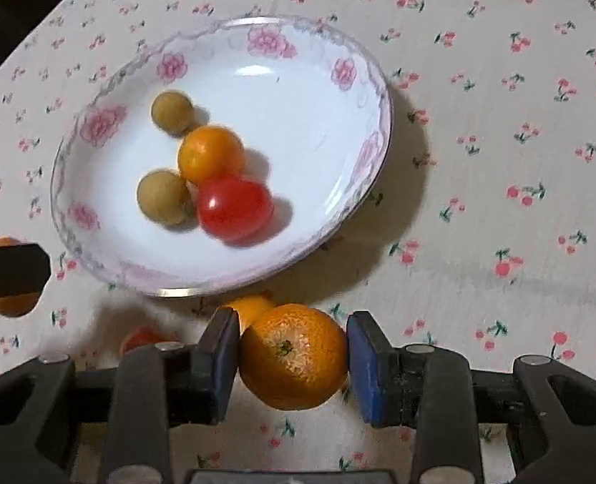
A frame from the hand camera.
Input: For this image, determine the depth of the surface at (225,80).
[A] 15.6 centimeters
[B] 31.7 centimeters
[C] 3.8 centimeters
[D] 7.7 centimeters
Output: [B]
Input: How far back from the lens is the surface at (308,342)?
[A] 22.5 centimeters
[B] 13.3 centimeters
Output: [B]
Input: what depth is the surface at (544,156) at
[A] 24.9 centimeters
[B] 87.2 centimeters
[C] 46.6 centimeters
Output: [A]
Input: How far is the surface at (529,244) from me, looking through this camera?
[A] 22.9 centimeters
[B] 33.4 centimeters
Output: [A]
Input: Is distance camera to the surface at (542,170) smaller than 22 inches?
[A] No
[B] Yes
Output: [B]
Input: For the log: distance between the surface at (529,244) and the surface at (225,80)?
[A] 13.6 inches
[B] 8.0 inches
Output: [B]
